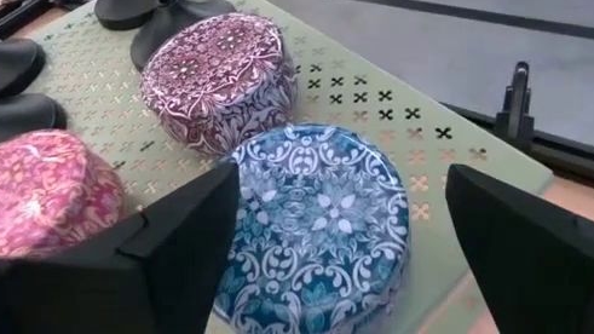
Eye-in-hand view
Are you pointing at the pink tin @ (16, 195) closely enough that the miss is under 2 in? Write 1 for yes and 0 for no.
0
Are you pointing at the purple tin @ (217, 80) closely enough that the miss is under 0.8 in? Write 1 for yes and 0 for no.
0
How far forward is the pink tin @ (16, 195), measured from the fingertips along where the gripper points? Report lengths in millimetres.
About 15 mm.
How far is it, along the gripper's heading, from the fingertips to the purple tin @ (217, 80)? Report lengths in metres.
It's 0.047 m.
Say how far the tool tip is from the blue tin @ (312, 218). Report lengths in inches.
Roughly 0.6 in.
